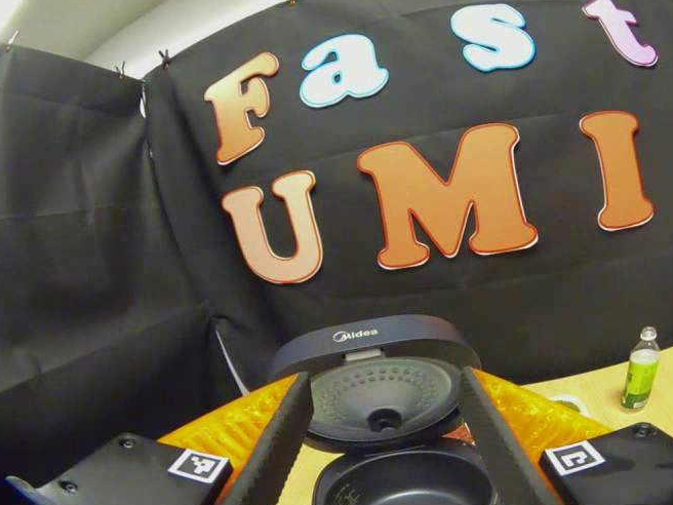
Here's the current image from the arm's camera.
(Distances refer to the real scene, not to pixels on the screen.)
Prompt: The spot at (x=209, y=183) from the spot at (x=218, y=401), distance? Reply in plain English.
Response: Measured in 3D, the distance from the spot at (x=209, y=183) to the spot at (x=218, y=401) is 83.0 cm.

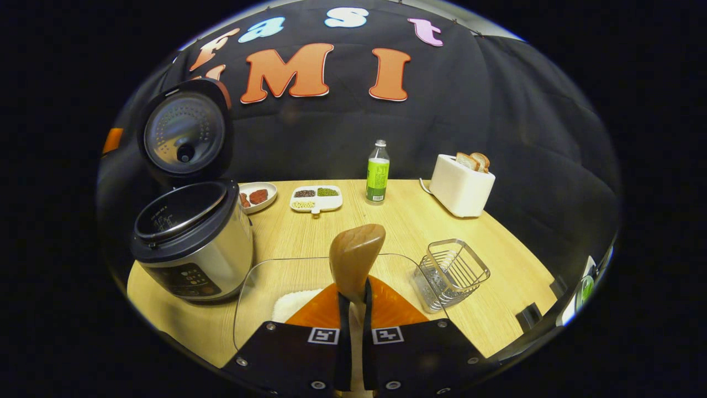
Prompt: The spot at (x=381, y=154) from the spot at (x=410, y=142), distance? Reply in plain English.
Response: Measured in 3D, the distance from the spot at (x=381, y=154) to the spot at (x=410, y=142) is 29.4 cm.

